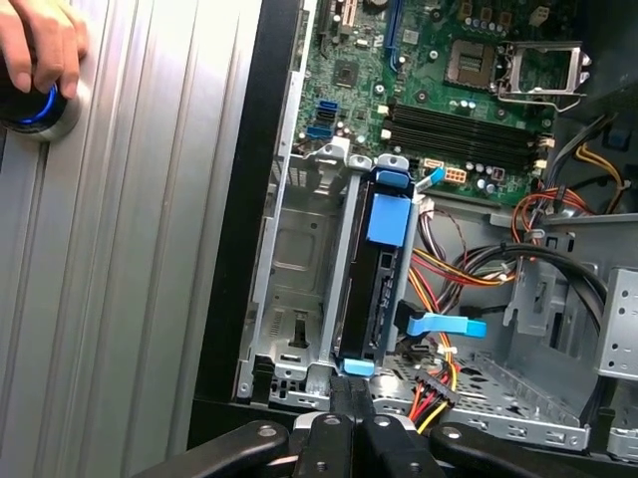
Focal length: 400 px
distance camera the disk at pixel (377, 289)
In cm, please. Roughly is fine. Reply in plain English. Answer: The disk at pixel (377, 289) has a depth from the camera of 22 cm.
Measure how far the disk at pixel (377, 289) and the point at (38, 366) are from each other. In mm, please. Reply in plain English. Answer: The real-world distance between the disk at pixel (377, 289) and the point at (38, 366) is approximately 339 mm.
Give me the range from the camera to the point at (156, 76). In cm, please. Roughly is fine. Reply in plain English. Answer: The distance from the camera to the point at (156, 76) is 36 cm.
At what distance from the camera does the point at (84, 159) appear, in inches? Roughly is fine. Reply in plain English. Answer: Relative to the camera, the point at (84, 159) sits at a depth of 14 in.
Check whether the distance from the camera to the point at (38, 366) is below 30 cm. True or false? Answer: False.
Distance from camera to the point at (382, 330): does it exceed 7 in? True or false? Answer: True.
